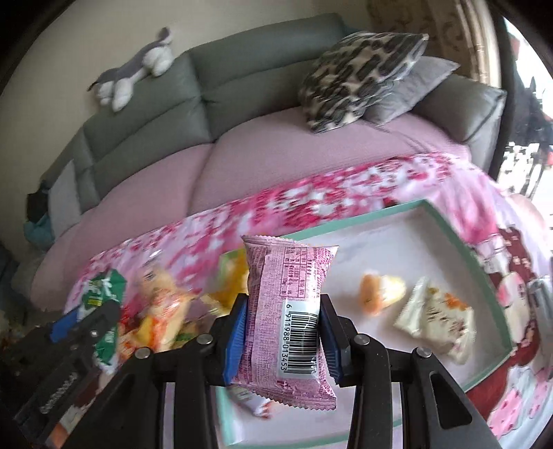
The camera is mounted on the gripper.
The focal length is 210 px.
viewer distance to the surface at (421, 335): 6.2 inches.
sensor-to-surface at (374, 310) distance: 7.1 inches.
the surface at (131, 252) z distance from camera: 15.5 inches.
